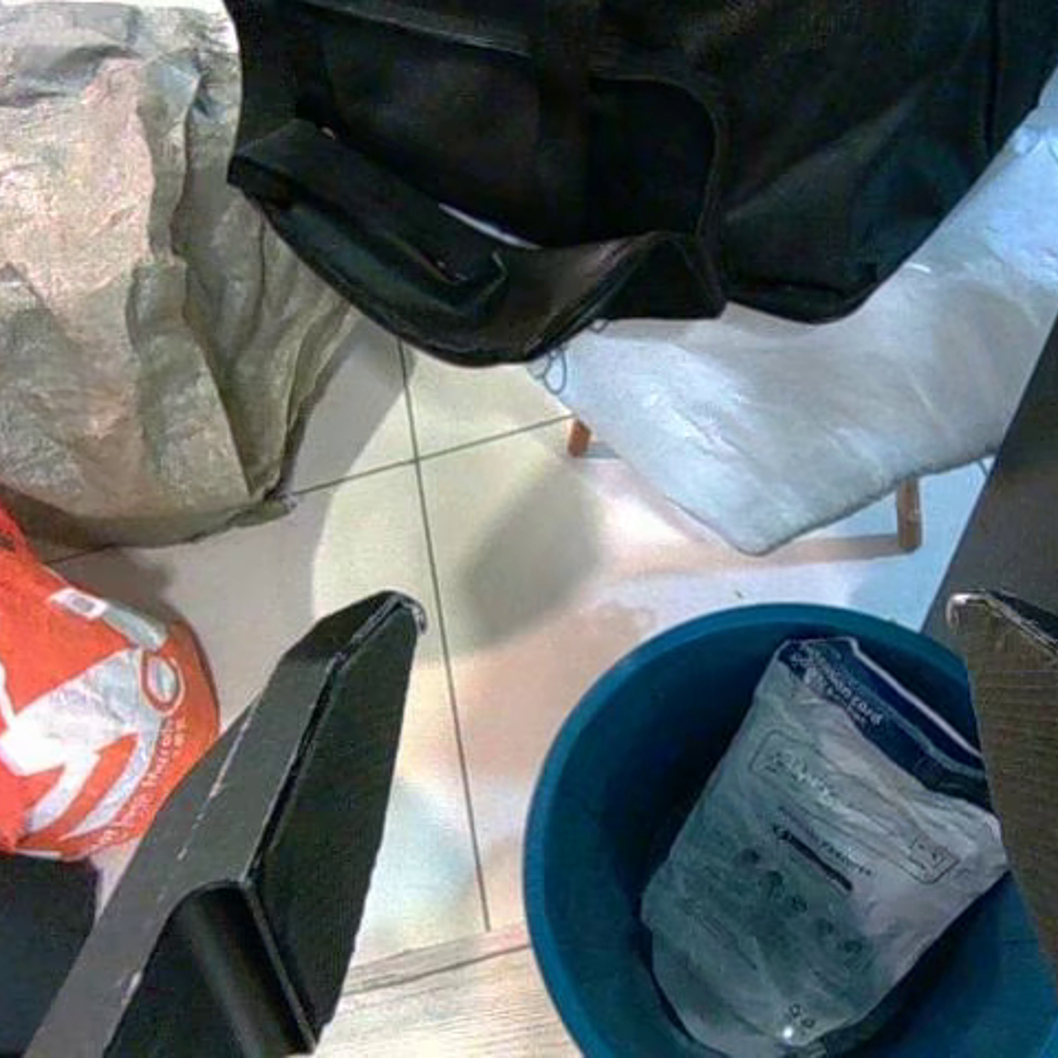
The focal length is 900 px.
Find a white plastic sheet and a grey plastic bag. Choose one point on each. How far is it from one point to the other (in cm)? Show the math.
White plastic sheet: at (836, 422), depth ≈ 61.1 cm
Grey plastic bag: at (825, 827), depth ≈ 61.4 cm
Offset in the image plane ≈ 27.6 cm
Depth offset = 61.4 − 61.1 = 0.3 cm
Straight-line distance = √(offset in the image plane² + depth offset²) = √(27.6² + 0.3²) = 27.6 cm
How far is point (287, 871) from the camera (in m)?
0.072
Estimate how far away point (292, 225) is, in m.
0.546
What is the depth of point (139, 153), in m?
0.770
